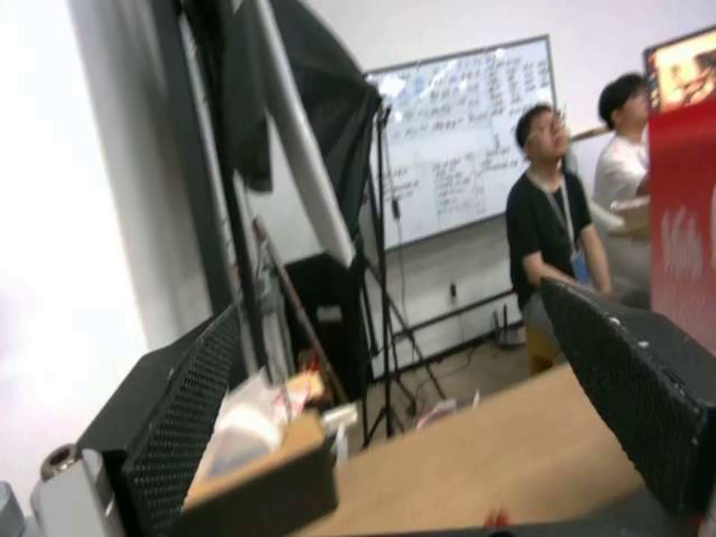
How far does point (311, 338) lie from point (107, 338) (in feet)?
6.186

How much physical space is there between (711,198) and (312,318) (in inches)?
93.55

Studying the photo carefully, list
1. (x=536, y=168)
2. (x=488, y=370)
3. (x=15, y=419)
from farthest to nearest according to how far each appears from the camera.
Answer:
(x=488, y=370), (x=536, y=168), (x=15, y=419)

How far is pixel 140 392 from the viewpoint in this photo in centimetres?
8.1

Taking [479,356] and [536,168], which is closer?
[536,168]

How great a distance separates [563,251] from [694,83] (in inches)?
29.10

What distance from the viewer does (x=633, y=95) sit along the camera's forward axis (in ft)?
5.939

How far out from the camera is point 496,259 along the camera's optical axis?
2.791m

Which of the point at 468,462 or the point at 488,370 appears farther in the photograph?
the point at 488,370

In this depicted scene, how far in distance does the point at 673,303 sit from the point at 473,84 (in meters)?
2.513

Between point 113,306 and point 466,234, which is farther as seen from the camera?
point 466,234

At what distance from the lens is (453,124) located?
2.458m

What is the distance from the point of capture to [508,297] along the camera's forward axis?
2.826 metres

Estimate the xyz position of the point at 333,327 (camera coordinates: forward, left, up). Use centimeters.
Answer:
(243.0, 16.4, -27.4)

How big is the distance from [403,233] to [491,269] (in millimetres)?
829

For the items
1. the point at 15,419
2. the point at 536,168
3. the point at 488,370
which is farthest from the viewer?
the point at 488,370

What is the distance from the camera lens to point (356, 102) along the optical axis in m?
1.110

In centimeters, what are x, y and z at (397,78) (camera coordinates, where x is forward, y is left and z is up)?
(239.7, -25.9, 97.3)

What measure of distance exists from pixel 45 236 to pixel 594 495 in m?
0.731

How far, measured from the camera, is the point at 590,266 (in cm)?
175.0

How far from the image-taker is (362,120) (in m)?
1.129

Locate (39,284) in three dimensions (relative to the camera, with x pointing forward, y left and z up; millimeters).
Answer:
(456, 408, -10)

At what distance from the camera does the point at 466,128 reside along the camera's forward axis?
247.7 centimetres
